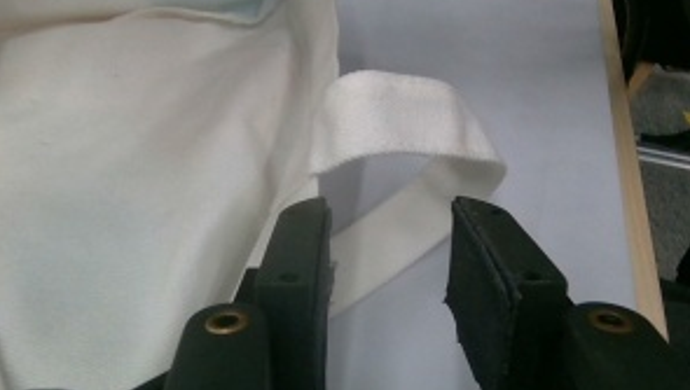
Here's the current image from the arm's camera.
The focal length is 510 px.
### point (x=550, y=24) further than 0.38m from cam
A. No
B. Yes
A

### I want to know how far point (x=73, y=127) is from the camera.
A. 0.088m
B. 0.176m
B

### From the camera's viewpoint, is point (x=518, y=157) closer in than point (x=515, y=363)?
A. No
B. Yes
A

